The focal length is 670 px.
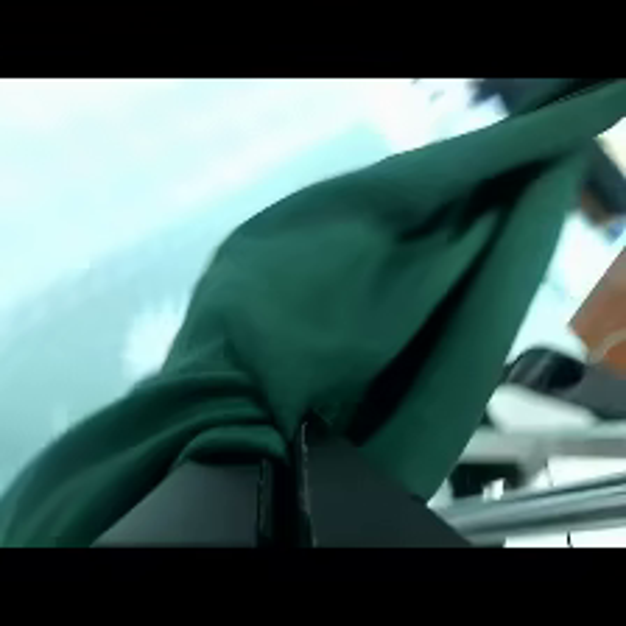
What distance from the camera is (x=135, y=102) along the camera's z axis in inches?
29.60

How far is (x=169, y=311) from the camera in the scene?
0.658 m

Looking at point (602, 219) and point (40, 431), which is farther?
point (602, 219)

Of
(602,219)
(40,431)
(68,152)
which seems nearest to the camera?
(40,431)

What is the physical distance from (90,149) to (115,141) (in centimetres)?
3.3

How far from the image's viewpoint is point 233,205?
754mm

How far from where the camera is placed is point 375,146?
92.0 centimetres

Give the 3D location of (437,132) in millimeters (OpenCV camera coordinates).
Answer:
(217, -286, 1002)

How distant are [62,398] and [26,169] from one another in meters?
0.235

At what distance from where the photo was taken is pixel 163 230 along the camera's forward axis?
69.6 cm

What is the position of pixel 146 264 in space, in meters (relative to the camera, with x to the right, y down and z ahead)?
(-0.144, -0.059, 0.669)

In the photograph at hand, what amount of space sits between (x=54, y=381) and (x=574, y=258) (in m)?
0.808

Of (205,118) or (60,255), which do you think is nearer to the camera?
(60,255)

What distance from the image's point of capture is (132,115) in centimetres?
74.2

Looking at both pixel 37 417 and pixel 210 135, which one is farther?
pixel 210 135

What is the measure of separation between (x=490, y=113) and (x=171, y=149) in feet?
1.954

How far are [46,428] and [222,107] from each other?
0.449 metres

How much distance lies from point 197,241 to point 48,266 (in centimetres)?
15.7

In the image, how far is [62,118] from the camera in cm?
69.6

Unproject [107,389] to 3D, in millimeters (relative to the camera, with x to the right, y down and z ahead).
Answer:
(-164, 59, 597)

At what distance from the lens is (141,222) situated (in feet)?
2.257

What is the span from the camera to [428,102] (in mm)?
1026

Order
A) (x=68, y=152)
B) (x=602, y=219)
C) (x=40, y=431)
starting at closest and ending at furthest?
1. (x=40, y=431)
2. (x=68, y=152)
3. (x=602, y=219)
